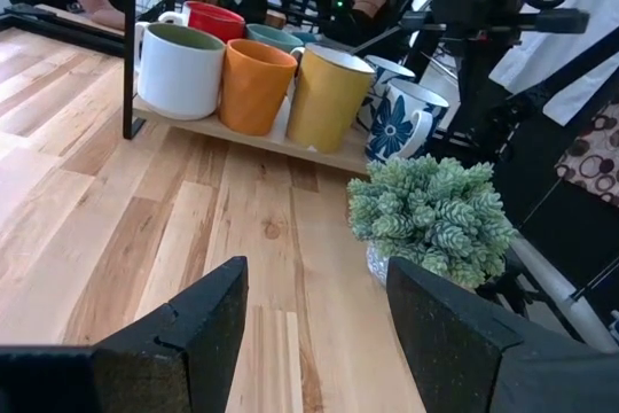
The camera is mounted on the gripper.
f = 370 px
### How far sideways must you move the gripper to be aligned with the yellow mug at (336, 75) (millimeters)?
I'd say 44 millimeters to the right.

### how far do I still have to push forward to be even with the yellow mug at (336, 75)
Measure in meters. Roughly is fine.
0.37 meters ahead.

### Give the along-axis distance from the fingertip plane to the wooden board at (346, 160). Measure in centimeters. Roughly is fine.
41 centimeters from the fingertips.

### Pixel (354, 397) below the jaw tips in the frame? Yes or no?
Yes.

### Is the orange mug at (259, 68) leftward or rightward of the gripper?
Left, I think.

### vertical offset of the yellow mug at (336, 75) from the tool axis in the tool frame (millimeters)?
The gripper's vertical error to the yellow mug at (336, 75), expressed in its own frame, is 55 millimeters up.

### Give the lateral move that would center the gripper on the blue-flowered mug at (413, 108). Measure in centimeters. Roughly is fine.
About 14 centimeters to the right, I think.

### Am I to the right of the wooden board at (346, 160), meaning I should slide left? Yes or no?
No

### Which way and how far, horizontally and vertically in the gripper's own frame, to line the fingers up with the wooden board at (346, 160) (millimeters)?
Move 69 millimeters to the right and 56 millimeters down.

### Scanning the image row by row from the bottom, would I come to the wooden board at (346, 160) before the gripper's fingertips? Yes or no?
No.

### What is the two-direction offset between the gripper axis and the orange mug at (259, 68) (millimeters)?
The sideways and vertical offset from the gripper's axis to the orange mug at (259, 68) is 45 millimeters to the left and 63 millimeters up.

